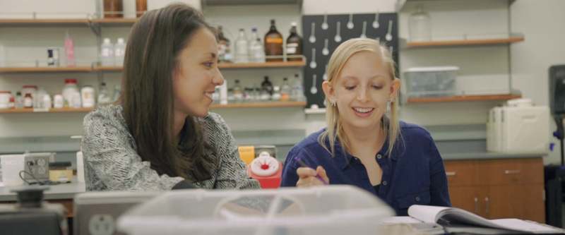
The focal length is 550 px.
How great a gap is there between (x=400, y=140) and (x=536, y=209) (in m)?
2.43

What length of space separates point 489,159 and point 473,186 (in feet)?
0.69

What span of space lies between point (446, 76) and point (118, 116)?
3197 mm

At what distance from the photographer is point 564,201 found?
374cm

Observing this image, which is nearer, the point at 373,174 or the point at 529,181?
the point at 373,174

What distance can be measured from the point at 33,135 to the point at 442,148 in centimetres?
314

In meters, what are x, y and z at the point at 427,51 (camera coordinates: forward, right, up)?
(4.30, 1.13, 0.51)

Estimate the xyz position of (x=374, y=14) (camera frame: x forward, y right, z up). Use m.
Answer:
(4.29, 0.72, 0.80)

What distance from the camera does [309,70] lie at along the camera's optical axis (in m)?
4.25

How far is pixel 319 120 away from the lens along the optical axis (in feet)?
14.1

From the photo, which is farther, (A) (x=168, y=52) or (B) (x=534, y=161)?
(B) (x=534, y=161)

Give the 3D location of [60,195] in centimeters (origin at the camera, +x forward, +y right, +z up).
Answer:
(240, -97, -34)

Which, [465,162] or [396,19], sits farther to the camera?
[396,19]

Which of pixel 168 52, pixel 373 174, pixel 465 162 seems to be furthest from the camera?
pixel 465 162

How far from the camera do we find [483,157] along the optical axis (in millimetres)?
3611

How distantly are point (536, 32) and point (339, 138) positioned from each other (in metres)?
3.29

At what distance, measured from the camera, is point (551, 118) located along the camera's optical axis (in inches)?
168

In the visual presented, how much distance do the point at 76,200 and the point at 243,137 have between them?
3.52 m

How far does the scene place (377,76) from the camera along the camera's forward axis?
5.33 feet

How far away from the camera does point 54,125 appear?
4.25m

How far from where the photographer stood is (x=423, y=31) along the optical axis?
416 centimetres

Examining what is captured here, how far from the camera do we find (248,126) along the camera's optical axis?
169 inches

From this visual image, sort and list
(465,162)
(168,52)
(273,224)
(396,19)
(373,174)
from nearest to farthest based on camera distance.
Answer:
(273,224) < (168,52) < (373,174) < (465,162) < (396,19)
